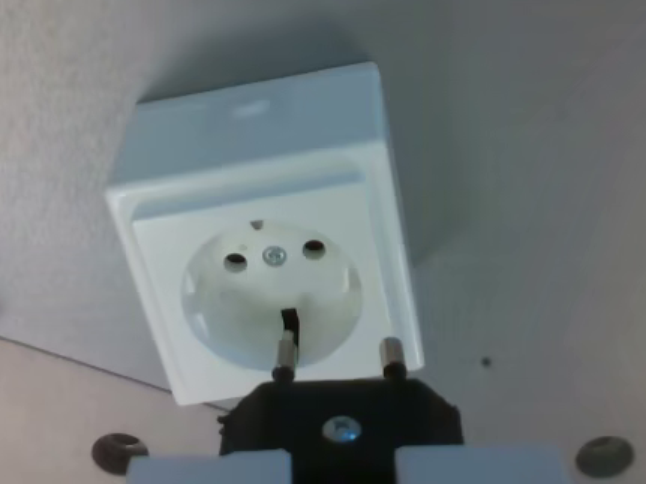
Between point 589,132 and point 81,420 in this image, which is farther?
point 81,420

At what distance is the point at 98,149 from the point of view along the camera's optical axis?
0.771 ft

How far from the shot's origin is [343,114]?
20.1 centimetres

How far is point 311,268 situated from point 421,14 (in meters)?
0.064

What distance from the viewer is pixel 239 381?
8.42 inches

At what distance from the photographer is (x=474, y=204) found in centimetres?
24.2

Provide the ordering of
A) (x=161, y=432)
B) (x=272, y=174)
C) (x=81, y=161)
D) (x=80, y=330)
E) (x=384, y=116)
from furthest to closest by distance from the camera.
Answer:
(x=161, y=432)
(x=80, y=330)
(x=81, y=161)
(x=384, y=116)
(x=272, y=174)

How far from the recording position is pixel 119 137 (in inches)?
9.17

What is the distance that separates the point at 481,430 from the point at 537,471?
17.9 cm

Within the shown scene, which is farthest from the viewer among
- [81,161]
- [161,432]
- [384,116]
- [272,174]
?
[161,432]

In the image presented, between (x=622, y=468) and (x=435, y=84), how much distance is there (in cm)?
14.2

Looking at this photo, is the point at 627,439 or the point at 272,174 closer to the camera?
the point at 272,174

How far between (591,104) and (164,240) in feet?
0.358

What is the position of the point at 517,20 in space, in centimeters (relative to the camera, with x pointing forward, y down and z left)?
(21.7, -5.2, -4.5)

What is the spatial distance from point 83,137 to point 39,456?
0.363 feet

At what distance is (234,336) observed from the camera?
21.3 centimetres

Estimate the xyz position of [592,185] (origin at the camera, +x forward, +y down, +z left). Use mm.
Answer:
(240, -15, -69)

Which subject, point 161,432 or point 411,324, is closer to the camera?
point 411,324

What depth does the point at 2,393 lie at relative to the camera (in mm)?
276

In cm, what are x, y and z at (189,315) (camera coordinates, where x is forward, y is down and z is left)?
(20.3, 1.6, 2.9)

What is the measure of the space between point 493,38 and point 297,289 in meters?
0.075

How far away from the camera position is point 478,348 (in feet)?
0.876

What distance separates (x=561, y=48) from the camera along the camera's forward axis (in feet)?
0.725
